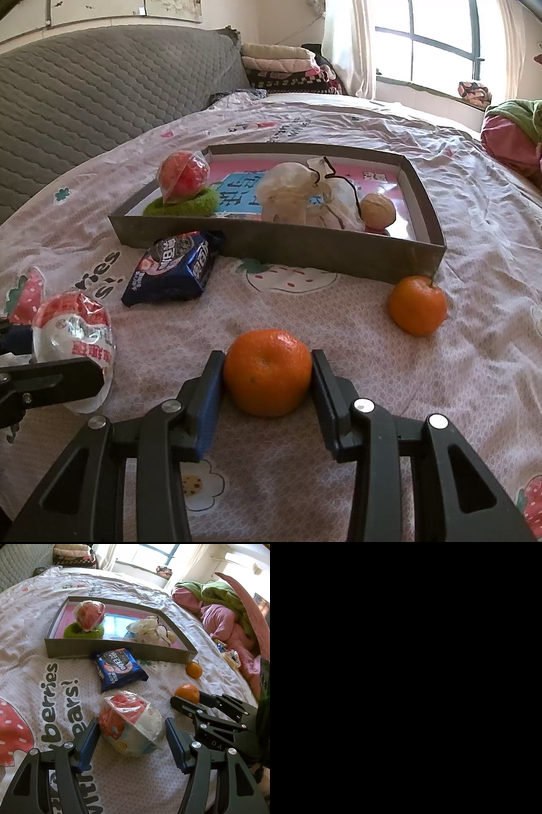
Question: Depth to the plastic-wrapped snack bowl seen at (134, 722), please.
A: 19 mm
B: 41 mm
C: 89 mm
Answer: C

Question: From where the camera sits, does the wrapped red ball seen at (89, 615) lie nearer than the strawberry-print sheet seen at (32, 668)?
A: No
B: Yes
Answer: A

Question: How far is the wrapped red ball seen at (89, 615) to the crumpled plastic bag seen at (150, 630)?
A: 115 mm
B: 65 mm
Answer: A

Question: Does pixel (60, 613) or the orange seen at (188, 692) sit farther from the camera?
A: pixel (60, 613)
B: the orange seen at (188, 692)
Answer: A

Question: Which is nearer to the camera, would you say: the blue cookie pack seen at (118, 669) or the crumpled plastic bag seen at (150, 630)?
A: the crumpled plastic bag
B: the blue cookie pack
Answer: B

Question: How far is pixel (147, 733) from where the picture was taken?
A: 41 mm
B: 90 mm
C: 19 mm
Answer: B

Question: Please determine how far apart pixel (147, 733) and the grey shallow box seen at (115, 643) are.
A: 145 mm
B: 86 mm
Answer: A

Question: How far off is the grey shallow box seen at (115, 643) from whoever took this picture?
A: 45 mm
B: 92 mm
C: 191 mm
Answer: C

